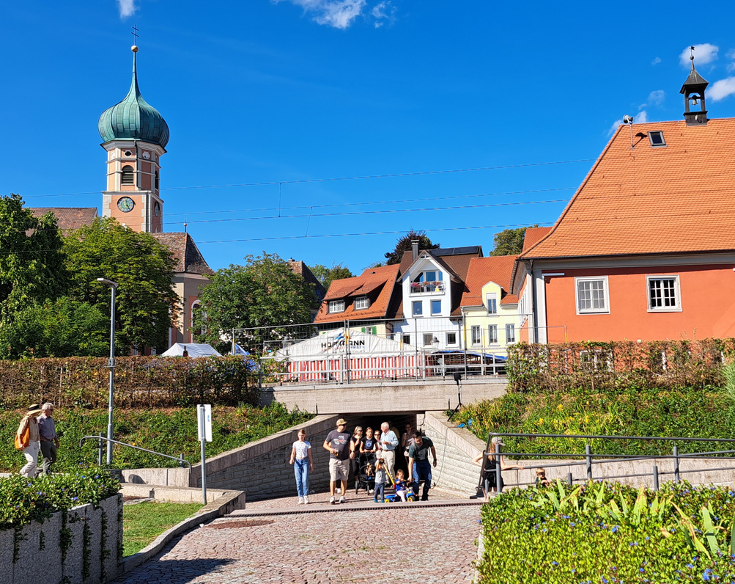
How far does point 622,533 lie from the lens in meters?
6.80

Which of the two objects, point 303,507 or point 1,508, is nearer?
point 1,508

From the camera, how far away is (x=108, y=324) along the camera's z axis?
136 ft

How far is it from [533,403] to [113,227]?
141 feet

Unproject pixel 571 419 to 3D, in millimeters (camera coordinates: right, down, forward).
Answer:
(5660, 3514, 22094)

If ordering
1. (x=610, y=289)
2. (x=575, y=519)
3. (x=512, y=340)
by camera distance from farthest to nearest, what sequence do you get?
(x=512, y=340)
(x=610, y=289)
(x=575, y=519)

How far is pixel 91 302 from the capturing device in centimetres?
5497

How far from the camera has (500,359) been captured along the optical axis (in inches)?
1175

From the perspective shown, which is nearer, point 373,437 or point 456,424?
point 373,437

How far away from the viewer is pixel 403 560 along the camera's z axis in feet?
34.1

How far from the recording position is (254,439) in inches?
1005

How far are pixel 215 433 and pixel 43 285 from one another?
19046 mm

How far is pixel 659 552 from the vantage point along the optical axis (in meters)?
6.01

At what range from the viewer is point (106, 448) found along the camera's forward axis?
2485 centimetres

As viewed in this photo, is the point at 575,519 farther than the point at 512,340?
No

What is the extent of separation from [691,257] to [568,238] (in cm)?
447

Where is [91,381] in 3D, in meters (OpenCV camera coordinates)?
(-9.72, 3.16, 28.26)

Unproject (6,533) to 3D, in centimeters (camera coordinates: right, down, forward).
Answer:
(-349, 233, 780)

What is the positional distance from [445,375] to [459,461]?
24.1 feet

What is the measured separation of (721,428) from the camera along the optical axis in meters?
20.3

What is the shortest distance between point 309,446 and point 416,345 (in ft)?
45.0

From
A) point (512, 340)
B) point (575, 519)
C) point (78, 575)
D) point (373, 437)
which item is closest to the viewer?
point (575, 519)

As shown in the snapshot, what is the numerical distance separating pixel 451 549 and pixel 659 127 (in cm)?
2797
